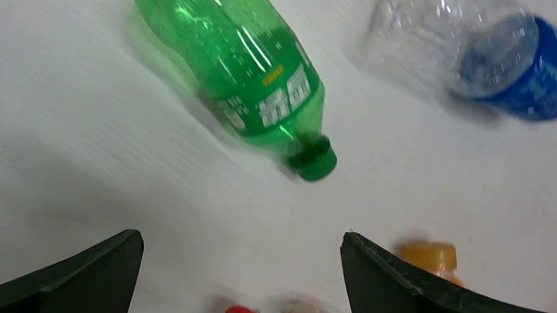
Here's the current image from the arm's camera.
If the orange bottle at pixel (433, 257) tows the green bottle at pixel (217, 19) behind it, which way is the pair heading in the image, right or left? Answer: right
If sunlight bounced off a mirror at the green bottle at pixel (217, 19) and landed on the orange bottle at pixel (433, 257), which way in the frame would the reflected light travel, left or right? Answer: right
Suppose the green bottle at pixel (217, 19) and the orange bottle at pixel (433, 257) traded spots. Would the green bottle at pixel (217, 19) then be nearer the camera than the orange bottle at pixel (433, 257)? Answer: no
